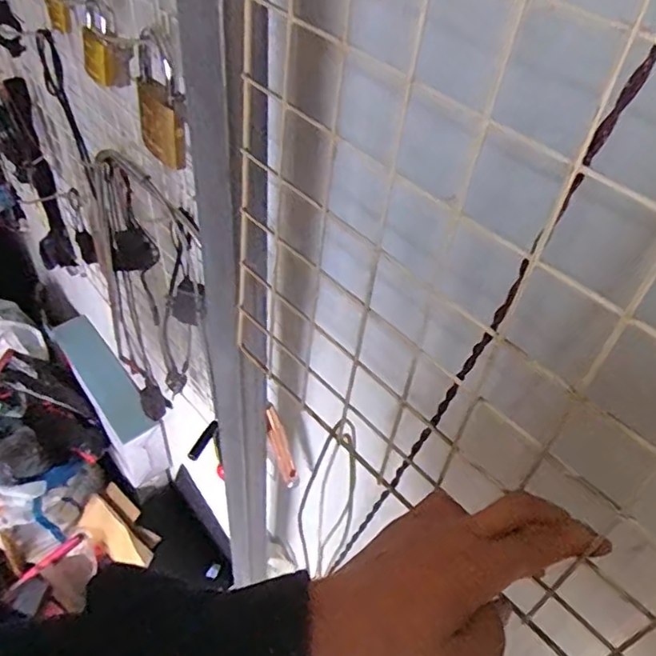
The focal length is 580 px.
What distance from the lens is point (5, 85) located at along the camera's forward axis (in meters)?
0.861

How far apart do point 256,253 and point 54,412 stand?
101.8 cm

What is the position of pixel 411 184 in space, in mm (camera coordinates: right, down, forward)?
(58, -99, 402)

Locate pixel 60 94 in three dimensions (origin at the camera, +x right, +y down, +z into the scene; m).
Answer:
(-0.305, -0.267, 0.662)

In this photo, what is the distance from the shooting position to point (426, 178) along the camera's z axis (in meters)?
0.396

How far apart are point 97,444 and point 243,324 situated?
0.929 meters

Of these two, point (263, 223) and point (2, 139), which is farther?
point (2, 139)

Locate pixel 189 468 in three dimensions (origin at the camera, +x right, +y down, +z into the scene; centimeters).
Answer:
(-31.2, 31.6, 130.9)

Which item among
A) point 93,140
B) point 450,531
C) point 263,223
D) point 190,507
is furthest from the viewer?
point 190,507

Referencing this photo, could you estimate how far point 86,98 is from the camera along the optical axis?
2.257 feet

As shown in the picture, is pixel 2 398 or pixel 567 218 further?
pixel 2 398

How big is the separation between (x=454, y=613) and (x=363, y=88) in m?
0.317

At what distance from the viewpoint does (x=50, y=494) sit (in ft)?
4.017

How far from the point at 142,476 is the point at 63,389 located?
26.1cm

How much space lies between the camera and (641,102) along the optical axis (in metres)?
0.261

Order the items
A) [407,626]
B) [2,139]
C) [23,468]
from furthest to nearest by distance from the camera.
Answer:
[23,468], [2,139], [407,626]

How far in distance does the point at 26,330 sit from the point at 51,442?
267 mm

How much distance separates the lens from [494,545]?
30.8cm

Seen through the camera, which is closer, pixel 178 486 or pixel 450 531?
pixel 450 531

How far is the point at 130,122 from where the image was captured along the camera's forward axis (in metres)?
0.615

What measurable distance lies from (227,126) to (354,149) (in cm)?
9.2

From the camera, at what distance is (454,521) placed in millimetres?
323

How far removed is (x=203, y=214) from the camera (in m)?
0.478
